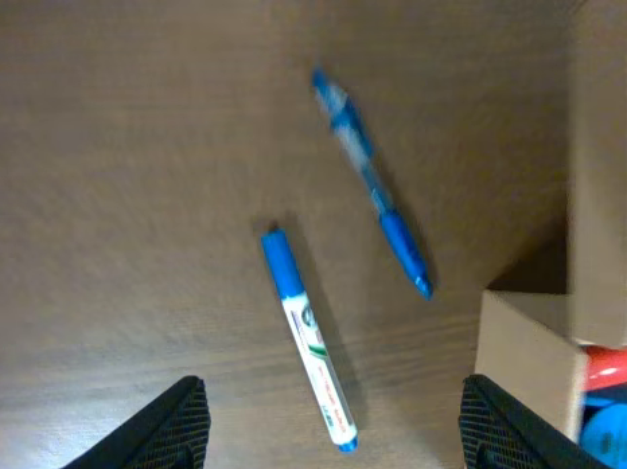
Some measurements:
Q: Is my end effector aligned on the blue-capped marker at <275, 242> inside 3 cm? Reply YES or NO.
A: NO
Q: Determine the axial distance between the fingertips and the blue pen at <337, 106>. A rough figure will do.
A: Approximately 18 cm
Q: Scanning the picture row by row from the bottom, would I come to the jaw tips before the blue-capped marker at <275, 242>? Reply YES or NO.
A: YES
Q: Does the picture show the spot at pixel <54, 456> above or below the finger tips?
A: Below
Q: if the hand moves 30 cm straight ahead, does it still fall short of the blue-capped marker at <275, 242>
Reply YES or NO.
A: NO
